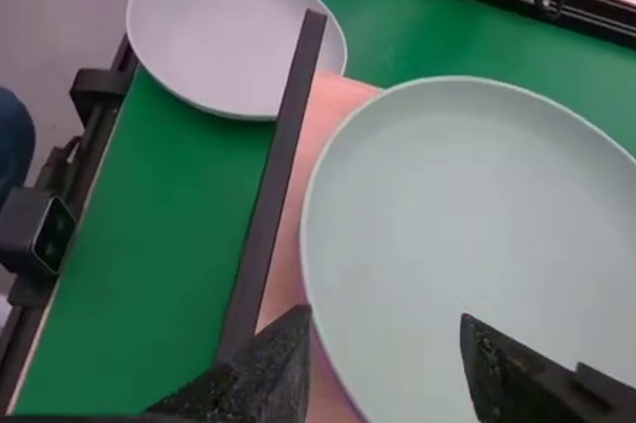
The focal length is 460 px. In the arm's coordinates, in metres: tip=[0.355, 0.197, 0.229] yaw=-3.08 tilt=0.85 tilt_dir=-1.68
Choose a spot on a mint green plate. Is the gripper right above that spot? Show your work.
Mint green plate: pixel (486, 213)
Where the gripper would land: (339, 364)
Offset right in the picture ≈ 0.084 m
Offset up in the picture ≈ 0.087 m
Picture right, in the arm's axes = (cos(yaw), sin(yaw)) = (cos(-3.08), sin(-3.08)) = (-0.998, -0.062)
Picture up, in the arm's axes = (-sin(yaw), cos(yaw)) = (0.062, -0.998)
Move = offset right × picture right + offset up × picture up = 0.084 × (-0.998, -0.062) + 0.087 × (0.062, -0.998) = (-0.078, -0.092) m
Target = tip + move = (0.355, 0.197) + (-0.078, -0.092) = (0.277, 0.105) m
Distance to move = √((-0.078)² + (-0.092)²) = 0.121 m
Lined up (within 0.02 m)? 0.121 ≥ 0.02, so no
